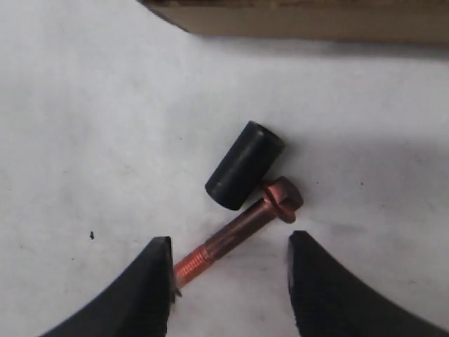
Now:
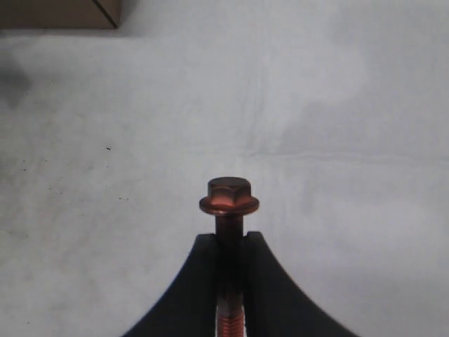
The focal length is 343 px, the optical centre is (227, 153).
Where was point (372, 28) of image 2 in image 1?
out of view
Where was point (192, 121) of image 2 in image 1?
out of view
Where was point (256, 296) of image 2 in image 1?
on the gripper
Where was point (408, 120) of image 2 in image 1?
out of view
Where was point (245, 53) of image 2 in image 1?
out of view
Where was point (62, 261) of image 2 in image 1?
out of view
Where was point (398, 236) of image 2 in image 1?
out of view
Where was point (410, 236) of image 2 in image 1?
out of view
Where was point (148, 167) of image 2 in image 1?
out of view
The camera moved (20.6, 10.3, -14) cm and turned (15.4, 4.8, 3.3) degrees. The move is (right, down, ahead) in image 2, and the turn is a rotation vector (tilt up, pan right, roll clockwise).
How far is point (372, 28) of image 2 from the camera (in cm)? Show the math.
In image 1: out of view, so can't triangulate
Depth ≈ 26.2 cm
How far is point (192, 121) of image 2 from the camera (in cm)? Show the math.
In image 1: out of view, so can't triangulate
Depth ≈ 26.2 cm
